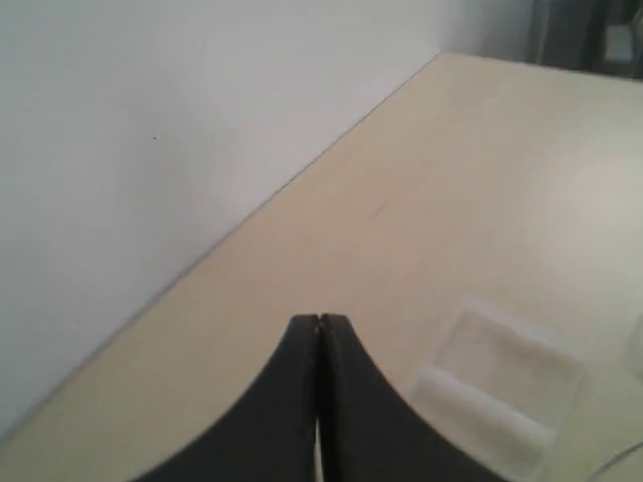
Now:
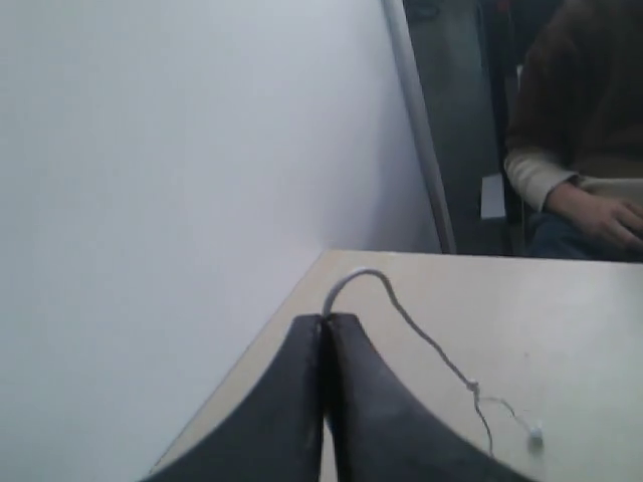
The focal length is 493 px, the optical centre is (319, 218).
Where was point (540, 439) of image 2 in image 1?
out of view
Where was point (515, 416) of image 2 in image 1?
out of view
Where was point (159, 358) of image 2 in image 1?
[315, 100]
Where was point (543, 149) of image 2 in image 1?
out of view
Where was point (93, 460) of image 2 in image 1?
[257, 174]
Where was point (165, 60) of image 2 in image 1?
out of view
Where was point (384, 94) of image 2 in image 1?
out of view
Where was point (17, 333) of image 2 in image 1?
[225, 16]
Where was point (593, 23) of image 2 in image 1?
out of view
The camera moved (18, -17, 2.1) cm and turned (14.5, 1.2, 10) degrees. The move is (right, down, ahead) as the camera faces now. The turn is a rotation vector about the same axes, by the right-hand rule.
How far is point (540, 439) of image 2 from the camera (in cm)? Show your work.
In image 1: out of view, so can't triangulate
Depth by eye: about 53.0 cm
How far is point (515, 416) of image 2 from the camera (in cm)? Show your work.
In image 1: out of view, so can't triangulate
Depth by eye: about 56.1 cm
